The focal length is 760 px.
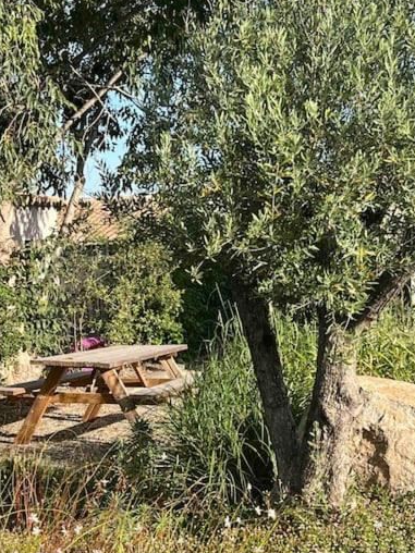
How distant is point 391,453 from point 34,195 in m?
6.56

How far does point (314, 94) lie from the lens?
341 cm

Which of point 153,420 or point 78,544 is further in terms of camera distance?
point 153,420

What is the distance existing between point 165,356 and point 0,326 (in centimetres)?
188

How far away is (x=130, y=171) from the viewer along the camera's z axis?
4.00 metres

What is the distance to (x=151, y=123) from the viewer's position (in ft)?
12.9

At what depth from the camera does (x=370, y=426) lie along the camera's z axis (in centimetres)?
471

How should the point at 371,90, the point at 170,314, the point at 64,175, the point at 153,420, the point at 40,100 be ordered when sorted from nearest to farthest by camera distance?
the point at 371,90, the point at 153,420, the point at 40,100, the point at 64,175, the point at 170,314

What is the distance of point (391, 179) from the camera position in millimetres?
3408

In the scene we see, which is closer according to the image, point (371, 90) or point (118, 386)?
point (371, 90)

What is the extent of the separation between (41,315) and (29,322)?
0.59 feet

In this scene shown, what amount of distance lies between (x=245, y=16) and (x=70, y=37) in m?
4.92

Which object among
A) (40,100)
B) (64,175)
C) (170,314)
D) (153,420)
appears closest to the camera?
(153,420)

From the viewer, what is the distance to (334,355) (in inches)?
150

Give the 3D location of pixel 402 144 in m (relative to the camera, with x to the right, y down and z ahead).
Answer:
(0.88, -0.59, 3.43)

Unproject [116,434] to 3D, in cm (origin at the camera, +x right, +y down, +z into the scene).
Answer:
(-86, 148, 704)

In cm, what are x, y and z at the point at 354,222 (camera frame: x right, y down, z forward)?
(63, -23, 329)

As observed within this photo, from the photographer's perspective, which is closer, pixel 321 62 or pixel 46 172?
pixel 321 62

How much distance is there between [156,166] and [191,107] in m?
0.36

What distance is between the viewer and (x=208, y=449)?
4.71 m

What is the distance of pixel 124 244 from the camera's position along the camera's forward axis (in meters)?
4.32

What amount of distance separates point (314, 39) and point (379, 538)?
101 inches

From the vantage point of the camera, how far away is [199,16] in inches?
206
